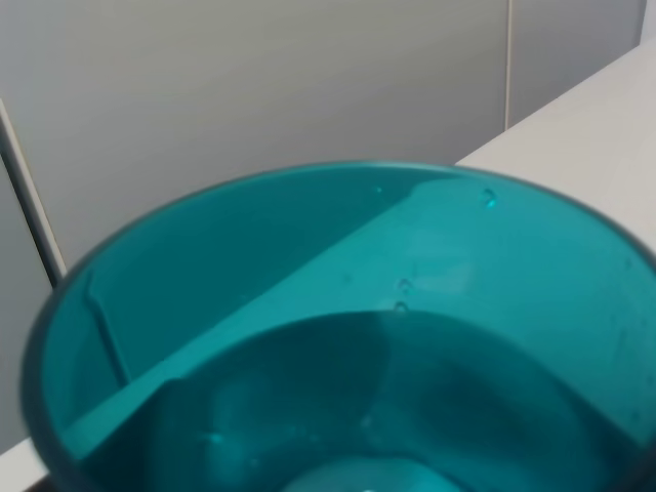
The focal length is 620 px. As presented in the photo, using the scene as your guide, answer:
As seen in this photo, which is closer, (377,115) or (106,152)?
(106,152)

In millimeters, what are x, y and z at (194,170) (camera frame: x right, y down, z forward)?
(-83, -45, 390)

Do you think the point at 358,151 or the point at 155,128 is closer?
the point at 155,128

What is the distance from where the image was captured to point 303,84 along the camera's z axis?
16.60 inches

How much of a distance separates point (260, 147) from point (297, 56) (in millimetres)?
64

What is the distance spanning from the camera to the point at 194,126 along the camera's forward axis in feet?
1.247

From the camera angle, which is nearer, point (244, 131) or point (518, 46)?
point (244, 131)

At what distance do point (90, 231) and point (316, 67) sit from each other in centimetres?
18.2

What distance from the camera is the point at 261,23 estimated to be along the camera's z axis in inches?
15.26

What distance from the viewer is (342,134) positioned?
457 mm

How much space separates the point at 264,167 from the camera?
1.385 feet

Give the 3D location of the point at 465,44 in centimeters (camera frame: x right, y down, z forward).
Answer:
(11.2, -16.0, 50.6)

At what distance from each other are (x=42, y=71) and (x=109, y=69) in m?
0.034

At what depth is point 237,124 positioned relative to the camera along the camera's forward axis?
15.71 inches

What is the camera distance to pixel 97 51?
332 mm

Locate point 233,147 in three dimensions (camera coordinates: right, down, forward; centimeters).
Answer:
(-6.0, -6.2, 40.2)

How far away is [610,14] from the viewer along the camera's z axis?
2.006 ft

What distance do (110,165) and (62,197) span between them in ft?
0.102

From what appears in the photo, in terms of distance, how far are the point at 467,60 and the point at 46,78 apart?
329 millimetres

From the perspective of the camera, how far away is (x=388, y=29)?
453 millimetres

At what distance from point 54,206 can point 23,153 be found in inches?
1.30
